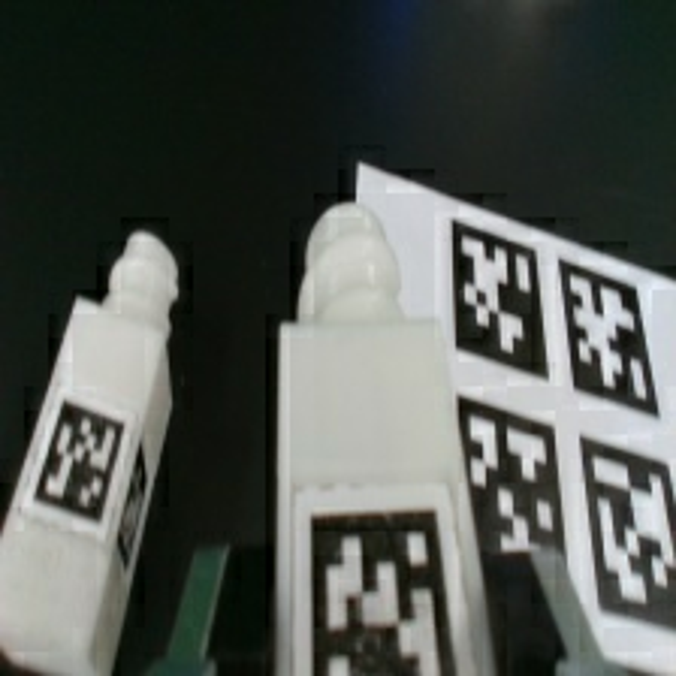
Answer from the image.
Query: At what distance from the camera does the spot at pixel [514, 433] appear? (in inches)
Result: 8.8
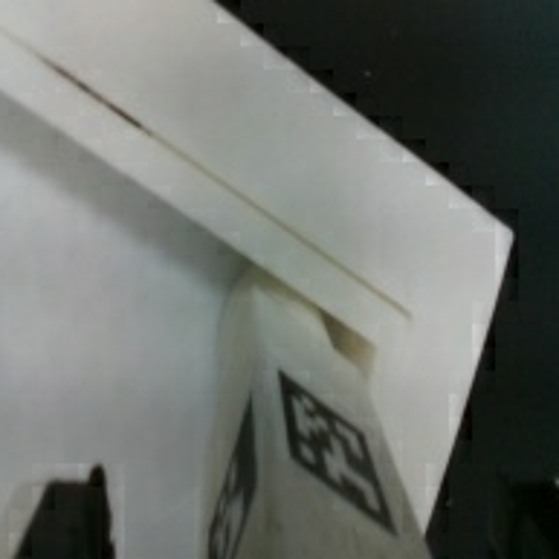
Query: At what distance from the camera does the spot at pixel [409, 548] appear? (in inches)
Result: 3.0
